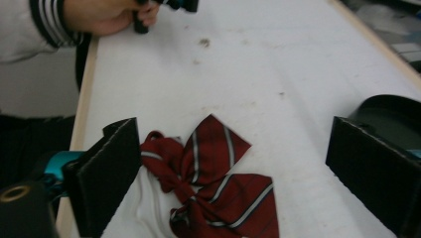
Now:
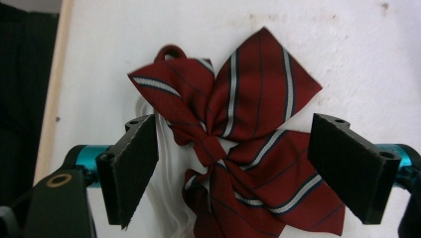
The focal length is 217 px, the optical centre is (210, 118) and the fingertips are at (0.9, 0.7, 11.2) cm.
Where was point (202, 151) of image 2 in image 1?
[180, 192]
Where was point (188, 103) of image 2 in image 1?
[168, 164]
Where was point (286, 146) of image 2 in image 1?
[233, 184]
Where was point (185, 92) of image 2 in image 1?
[166, 158]
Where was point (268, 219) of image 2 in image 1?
[229, 235]
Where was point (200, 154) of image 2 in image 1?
[178, 195]
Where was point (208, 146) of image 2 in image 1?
[183, 188]
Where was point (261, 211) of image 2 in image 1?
[224, 229]
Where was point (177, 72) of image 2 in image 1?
[159, 146]
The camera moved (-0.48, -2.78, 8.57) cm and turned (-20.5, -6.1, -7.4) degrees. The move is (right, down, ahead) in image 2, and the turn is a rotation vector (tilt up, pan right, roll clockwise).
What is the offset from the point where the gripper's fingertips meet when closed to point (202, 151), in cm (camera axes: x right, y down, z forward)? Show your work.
Same point in image 1: (180, 192)
Lens distortion: small
With the camera's turn undone = (180, 192) rotated by (20.5, 6.1, 7.4) degrees = (201, 109)
Parallax in y = 109 - 151 = -42 px
Pixels from centre = 109 - 118 = -9 px
Depth = (focal length × move down - pixels from centre × move ahead) / parallax = (217 × (-2.78) - (-9) × 8.57) / (-42) = (-603.26 - (-77.13)) / (-42) = -526.13 / (-42) = 12.5 cm
Right of the camera = (x - centre x) × depth / focal length = (202 - 210) × 12.5 / 217 = -0.5 cm
Down from the camera = (y - centre y) × depth / focal length = (151 - 118) × 12.5 / 217 = 1.9 cm
Offset = (right, down, depth) - fingertips = (-0.5, 1.9, 12.5) - (0.9, 0.7, 11.2) = (-1.4, 1.2, 1.3) cm
Between the fingers? maybe
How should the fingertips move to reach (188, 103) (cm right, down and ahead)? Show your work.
Same point in image 1: (168, 164)
Lens distortion: small
With the camera's turn undone = (168, 164) rotated by (20.5, 6.1, 7.4) degrees = (192, 81)
Parallax in y = 81 - 103 = -22 px
Pixels from centre = 81 - 118 = -37 px
Depth = (focal length × move down - pixels from centre × move ahead) / parallax = (217 × (-2.78) - (-37) × 8.57) / (-22) = (-603.26 - (-317.09)) / (-22) = -286.17 / (-22) = 13.0 cm
Right of the camera = (x - centre x) × depth / focal length = (188 - 210) × 13.0 / 217 = -1.3 cm
Down from the camera = (y - centre y) × depth / focal length = (103 - 118) × 13.0 / 217 = -0.9 cm
Offset = (right, down, depth) - fingertips = (-1.3, -0.9, 13.0) - (0.9, 0.7, 11.2) = (-2.2, -1.6, 1.8) cm
Between the fingers? no
